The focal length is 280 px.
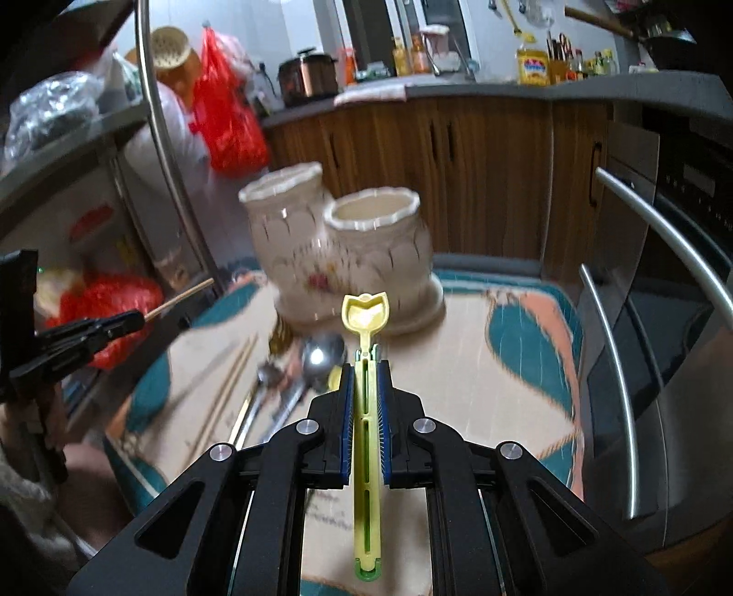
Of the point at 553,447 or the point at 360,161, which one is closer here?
the point at 553,447

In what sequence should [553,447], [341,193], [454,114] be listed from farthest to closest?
[341,193] → [454,114] → [553,447]

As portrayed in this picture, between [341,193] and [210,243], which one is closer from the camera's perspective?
[210,243]

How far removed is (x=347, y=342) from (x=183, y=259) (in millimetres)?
500

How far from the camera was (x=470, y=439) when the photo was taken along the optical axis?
0.172 metres

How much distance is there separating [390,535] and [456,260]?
115.5 centimetres

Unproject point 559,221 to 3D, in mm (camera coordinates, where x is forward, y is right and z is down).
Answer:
(741, 629, -268)

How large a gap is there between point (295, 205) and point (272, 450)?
19.8 centimetres

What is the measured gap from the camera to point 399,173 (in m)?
1.003

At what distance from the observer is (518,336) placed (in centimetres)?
23.3

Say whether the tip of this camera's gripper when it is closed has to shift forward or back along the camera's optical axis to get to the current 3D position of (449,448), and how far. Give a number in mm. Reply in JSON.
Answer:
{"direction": "back", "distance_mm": 61}

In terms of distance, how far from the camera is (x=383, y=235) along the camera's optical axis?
0.203m

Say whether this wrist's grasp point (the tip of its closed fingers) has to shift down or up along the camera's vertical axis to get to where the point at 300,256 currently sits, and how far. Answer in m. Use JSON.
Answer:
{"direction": "up", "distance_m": 0.077}

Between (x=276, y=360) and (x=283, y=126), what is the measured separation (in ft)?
3.706

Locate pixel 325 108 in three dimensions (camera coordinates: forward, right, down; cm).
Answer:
(89.0, -15.7, -74.8)

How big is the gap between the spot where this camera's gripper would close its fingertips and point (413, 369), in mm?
112

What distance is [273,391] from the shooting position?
0.239 m

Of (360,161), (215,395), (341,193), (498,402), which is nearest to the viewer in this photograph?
(498,402)

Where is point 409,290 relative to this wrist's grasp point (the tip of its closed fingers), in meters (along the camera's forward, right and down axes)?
(0.106, 0.034, -0.047)

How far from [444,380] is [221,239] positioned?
105.1 centimetres

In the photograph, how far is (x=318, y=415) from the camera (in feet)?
0.290

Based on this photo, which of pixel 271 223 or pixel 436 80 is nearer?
pixel 271 223

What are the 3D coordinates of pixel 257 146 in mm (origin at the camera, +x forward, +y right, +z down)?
(891, -413, -590)

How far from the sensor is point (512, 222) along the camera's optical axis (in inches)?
37.77

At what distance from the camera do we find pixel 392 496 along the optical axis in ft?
0.496

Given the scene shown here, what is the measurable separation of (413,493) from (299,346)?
181 millimetres

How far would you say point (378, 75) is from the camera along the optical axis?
46.72 inches
